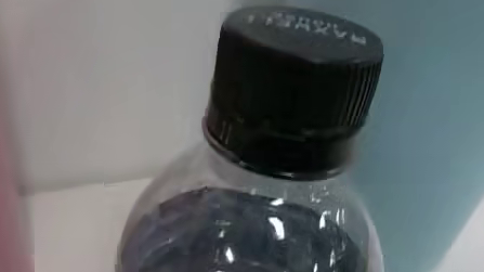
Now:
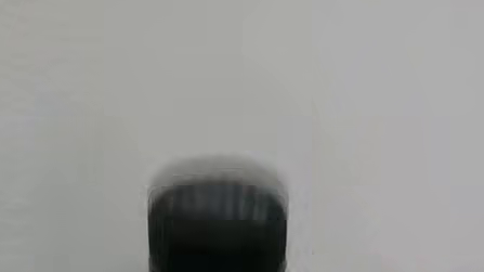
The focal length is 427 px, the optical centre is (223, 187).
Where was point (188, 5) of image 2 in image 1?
out of view
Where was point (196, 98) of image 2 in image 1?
out of view
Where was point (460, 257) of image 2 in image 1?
out of view
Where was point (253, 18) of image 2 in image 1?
out of view
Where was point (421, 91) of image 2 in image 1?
out of view
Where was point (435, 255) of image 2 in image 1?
out of view
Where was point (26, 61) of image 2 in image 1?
out of view
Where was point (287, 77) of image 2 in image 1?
out of view
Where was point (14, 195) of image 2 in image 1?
out of view
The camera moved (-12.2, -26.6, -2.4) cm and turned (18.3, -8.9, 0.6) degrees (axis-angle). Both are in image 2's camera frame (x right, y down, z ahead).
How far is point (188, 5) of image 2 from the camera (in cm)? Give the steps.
Match in image 1: out of view, so can't triangulate
Depth: about 18.0 cm
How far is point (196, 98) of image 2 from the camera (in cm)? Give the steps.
Match in image 1: out of view, so can't triangulate
Depth: about 18.7 cm
